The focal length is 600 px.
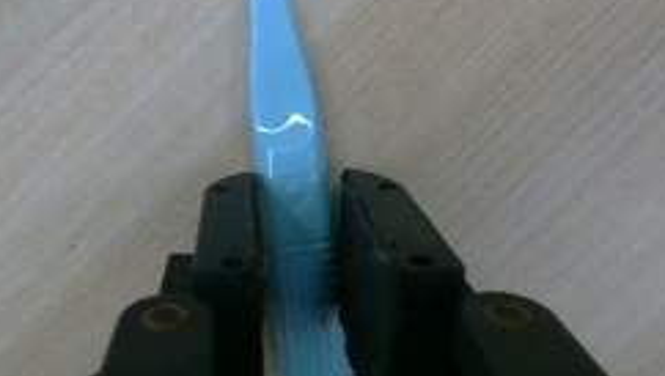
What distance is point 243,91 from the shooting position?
0.110 meters

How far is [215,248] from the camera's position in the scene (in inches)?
2.90

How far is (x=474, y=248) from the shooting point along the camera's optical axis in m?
0.118

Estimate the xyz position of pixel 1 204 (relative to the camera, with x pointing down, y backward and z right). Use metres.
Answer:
(0.003, -0.107, -0.064)

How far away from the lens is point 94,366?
113 millimetres

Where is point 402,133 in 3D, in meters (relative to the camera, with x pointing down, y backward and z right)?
(-0.010, -0.114, 0.013)

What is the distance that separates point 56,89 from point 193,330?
0.065 meters

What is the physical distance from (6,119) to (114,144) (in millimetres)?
21

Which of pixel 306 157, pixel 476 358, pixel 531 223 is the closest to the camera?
pixel 476 358

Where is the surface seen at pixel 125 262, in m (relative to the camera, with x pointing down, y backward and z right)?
(0.014, -0.111, -0.040)

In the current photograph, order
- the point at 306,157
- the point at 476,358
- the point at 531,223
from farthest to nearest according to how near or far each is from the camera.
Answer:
the point at 531,223 → the point at 306,157 → the point at 476,358

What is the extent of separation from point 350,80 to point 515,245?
0.145ft

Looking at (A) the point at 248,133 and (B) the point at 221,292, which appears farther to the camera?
(A) the point at 248,133

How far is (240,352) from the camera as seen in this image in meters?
0.072

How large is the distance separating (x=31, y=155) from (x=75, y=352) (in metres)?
0.040

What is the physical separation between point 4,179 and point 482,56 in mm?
93

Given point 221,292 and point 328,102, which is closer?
point 221,292

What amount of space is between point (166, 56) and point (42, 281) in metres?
0.050

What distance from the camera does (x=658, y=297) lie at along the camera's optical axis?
12.3cm

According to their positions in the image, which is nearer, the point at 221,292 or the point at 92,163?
the point at 221,292

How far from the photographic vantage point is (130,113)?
0.108 metres

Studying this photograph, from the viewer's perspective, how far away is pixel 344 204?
0.092 m

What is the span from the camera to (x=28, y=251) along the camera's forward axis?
10.9 centimetres
